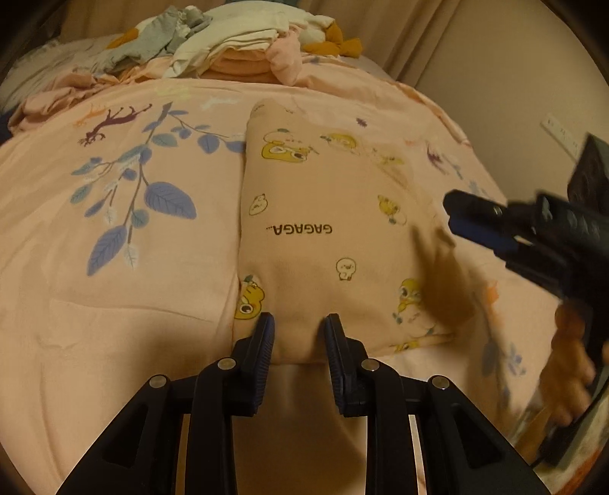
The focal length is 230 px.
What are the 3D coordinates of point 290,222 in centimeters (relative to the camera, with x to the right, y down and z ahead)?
(-0.8, -2.1, 13.1)

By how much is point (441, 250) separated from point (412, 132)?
442mm

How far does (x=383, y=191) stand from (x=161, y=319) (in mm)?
173

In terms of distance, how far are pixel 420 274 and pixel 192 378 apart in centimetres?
15.3

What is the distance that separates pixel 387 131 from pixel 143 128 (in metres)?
0.429

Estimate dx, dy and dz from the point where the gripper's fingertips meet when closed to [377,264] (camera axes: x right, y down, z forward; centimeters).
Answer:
(4.5, -3.3, 0.6)

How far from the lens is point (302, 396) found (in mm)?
106

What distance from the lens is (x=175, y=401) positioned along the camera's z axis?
59 millimetres

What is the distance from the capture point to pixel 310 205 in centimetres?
13.7

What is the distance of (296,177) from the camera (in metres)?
0.146

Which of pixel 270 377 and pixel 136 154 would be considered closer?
pixel 270 377

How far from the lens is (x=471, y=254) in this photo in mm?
245

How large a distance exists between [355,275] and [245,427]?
0.327ft

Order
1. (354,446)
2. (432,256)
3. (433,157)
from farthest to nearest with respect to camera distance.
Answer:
(433,157)
(432,256)
(354,446)

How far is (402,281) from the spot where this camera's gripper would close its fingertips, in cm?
7.0

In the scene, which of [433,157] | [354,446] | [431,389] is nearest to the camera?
[431,389]

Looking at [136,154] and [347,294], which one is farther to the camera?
[136,154]

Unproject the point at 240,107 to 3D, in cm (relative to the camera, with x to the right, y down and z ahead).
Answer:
(-9.3, -22.6, 28.3)

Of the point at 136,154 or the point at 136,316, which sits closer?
the point at 136,316

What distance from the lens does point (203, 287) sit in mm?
122

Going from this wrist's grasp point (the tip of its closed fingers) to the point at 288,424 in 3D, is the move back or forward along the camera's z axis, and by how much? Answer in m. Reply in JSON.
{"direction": "back", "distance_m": 0.035}

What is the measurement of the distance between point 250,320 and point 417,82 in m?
1.804

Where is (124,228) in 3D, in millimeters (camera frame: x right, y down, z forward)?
(-126, -23, 129)

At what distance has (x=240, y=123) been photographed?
0.820 feet

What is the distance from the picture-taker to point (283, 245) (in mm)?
125

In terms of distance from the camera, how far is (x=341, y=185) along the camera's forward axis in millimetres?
154

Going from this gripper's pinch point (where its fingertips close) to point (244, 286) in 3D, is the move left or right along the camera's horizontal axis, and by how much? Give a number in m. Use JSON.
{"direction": "left", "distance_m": 0.032}
